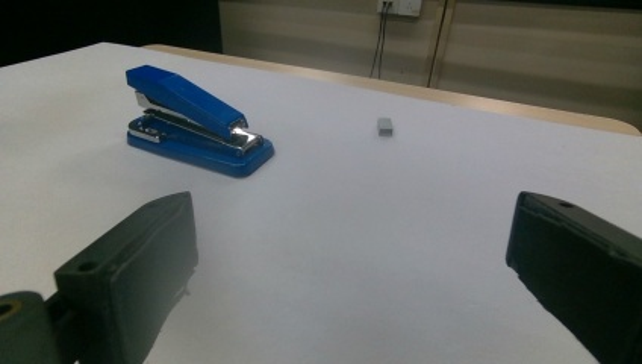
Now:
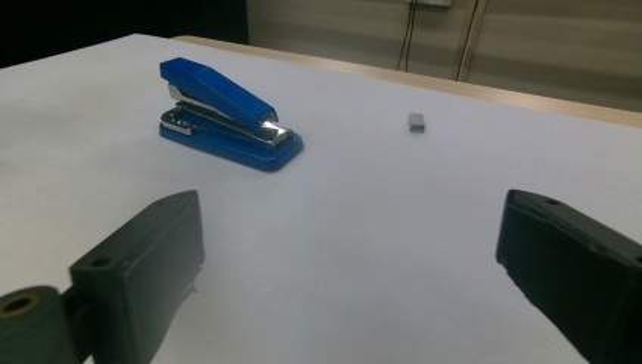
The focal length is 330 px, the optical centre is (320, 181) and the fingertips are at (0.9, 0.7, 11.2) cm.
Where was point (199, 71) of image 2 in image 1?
[167, 79]
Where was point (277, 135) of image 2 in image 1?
[248, 141]
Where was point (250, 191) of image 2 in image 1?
[222, 197]
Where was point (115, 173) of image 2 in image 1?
[80, 183]
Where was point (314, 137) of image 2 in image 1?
[285, 142]
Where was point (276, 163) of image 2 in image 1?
[246, 168]
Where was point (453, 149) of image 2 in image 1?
[421, 151]
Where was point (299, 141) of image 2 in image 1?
[269, 147]
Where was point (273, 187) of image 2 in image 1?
[245, 192]
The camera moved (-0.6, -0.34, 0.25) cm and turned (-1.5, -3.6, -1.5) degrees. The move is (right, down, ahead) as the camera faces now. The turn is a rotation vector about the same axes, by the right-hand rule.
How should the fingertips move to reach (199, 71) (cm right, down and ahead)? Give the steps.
Same point in image 1: (167, 79)
Lens distortion: small
Corrected for the turn = (167, 79) rotated by (1.5, 3.6, 1.5) degrees = (193, 69)
Parallax in x = 193 - 199 = -6 px, too small to triangulate
Estimated depth ≈ 27.0 cm
Right of the camera = (x - centre x) * depth / focal length = (199 - 320) * 27.0 / 330 = -9.9 cm
Down from the camera = (y - centre y) * depth / focal length = (71 - 181) * 27.0 / 330 = -9.0 cm
From the fingertips = (right, down, depth) - fingertips = (-9.9, -9.0, 27.0) - (0.9, 0.7, 11.2) = (-10.8, -9.7, 15.8) cm
Between the fingers? no
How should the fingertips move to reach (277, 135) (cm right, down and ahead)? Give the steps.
Same point in image 1: (248, 141)
Lens distortion: small
Corrected for the turn = (248, 141) rotated by (1.5, 3.6, 1.5) degrees = (270, 131)
Parallax in x = 270 - 277 = -7 px, too small to triangulate
Estimated depth ≈ 26.0 cm
Right of the camera = (x - centre x) * depth / focal length = (277 - 320) * 26.0 / 330 = -3.4 cm
Down from the camera = (y - centre y) * depth / focal length = (135 - 181) * 26.0 / 330 = -3.6 cm
From the fingertips = (right, down, depth) - fingertips = (-3.4, -3.6, 26.0) - (0.9, 0.7, 11.2) = (-4.3, -4.3, 14.8) cm
Between the fingers? no
